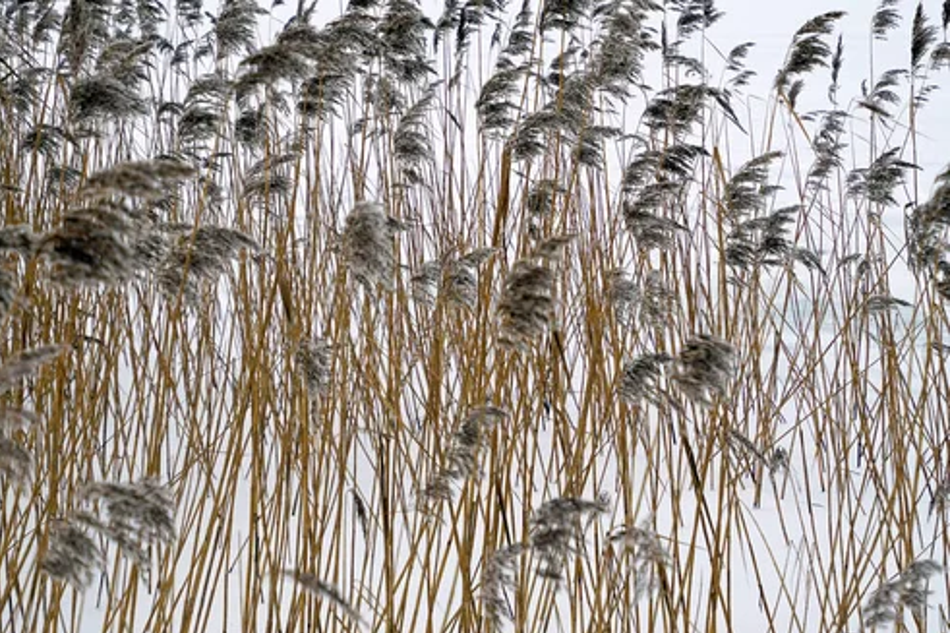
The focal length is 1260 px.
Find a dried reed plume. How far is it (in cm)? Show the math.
Pixel: (140, 179)
Endpoints: (84, 186), (194, 171)
Size in the image = √((194 - 84)² + (186 - 171)²) = 111 px
True size ≈ 19.0 cm
Distance from the camera = focal length × true size / size in the image = 1260 × 19.0 / 111 = 215.7 cm
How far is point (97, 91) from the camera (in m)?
3.055
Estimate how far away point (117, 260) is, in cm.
215.1
